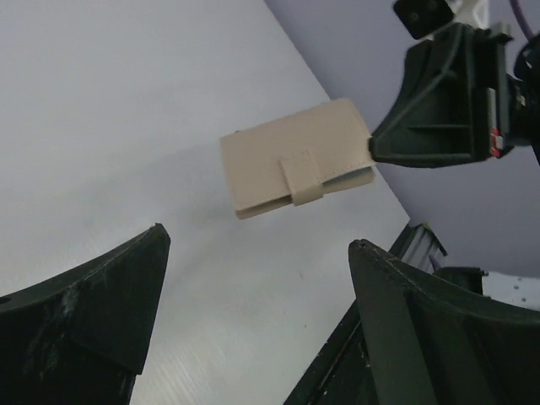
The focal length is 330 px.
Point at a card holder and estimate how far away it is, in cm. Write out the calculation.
Pixel: (306, 155)
Opposite edges: (227, 181), (369, 135)
Apparent span = √((369 − 227)² + (181 − 135)²) = 149 px
Real span ≈ 10.3 cm
Distance = focal length × real span ÷ apparent span = 330 × 10.3 ÷ 149 = 22.8 cm
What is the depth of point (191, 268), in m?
0.359
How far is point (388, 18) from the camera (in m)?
0.646
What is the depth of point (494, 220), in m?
0.669
